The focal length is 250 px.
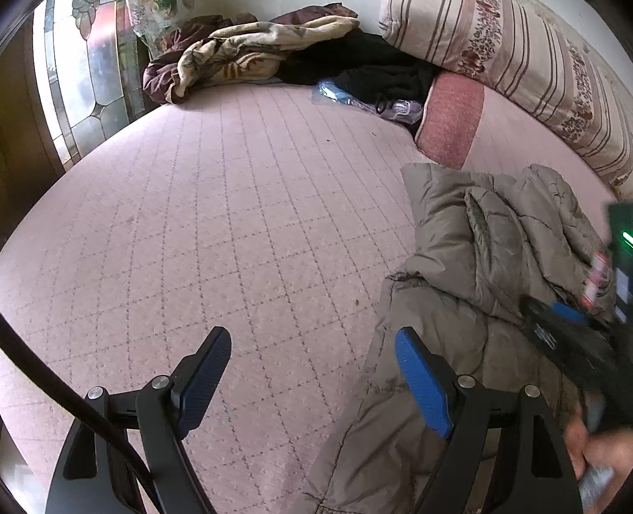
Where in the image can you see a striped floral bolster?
(519, 71)

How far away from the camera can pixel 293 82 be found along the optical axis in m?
0.503

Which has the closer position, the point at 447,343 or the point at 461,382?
the point at 461,382

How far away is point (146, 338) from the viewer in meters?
0.164

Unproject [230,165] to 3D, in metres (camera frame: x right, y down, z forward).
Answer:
(-0.116, -0.124, 0.306)

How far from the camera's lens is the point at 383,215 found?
30.2 cm

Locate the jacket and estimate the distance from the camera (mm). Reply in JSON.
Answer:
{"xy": [458, 275], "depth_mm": 203}

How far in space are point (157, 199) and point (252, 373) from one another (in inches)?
9.07

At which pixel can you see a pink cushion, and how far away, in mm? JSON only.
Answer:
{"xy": [450, 116], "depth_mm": 410}

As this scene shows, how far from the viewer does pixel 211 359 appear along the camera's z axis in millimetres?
89

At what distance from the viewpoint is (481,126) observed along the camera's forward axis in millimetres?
382

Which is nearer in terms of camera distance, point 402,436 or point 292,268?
point 402,436

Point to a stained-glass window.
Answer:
[90, 71]

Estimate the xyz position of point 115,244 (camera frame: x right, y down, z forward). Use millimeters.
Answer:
(-216, -15, 207)

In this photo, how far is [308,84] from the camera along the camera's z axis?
0.506 meters

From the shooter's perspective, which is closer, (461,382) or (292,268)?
(461,382)

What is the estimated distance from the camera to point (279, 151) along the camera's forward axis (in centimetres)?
34.0

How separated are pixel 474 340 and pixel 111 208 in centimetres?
42.4

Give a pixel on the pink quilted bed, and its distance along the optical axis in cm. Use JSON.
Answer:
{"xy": [192, 234], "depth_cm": 23.3}

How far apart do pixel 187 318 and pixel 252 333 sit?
0.187ft

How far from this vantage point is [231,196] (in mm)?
273

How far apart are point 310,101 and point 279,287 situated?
424mm
